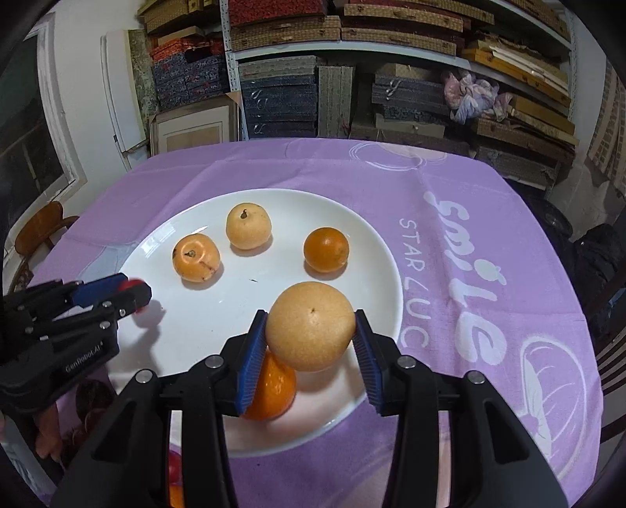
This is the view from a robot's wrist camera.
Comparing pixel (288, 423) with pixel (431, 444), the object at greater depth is pixel (288, 423).
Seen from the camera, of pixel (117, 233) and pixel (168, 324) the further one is pixel (117, 233).
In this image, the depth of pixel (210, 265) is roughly eight inches.
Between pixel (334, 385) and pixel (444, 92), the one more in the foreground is pixel (334, 385).
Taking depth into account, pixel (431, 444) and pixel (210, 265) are eight inches apart.
